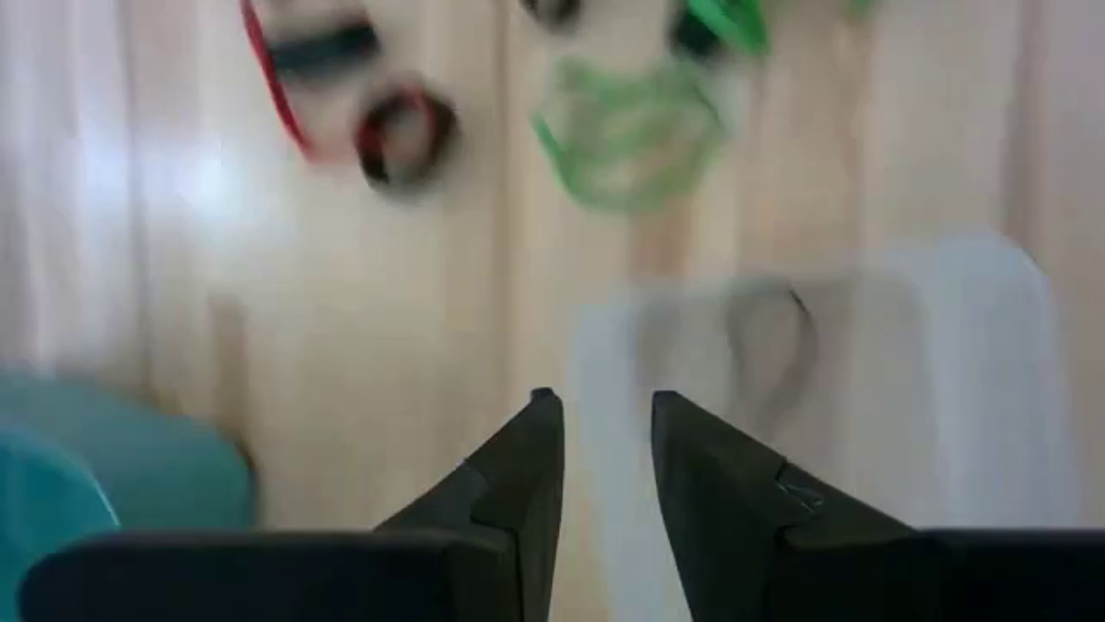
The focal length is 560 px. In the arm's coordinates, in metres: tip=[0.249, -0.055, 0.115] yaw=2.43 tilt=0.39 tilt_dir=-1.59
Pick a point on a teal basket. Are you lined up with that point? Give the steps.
Teal basket: at (113, 467)
Going straight down, the gripper lands at: (661, 347)
Error right in the image ≈ -0.220 m
Error up in the image ≈ -0.048 m
Image right, in the arm's axes = (cos(yaw), sin(yaw)) = (cos(2.43), sin(2.43)) = (-0.757, 0.653)
Image up, in the arm's axes = (-sin(yaw), cos(yaw)) = (-0.653, -0.757)
Move = error right × image right + error up × image up = -0.220 × (-0.757, 0.653) + (-0.048) × (-0.653, -0.757) = (0.198, -0.107) m
New position = tip + move = (0.249, -0.055) + (0.198, -0.107) = (0.447, -0.162) m
Length of the move = √(0.198² + (-0.107)²) = 0.225 m
Lined up (within 0.02 m)? 0.225 ≥ 0.02, so no
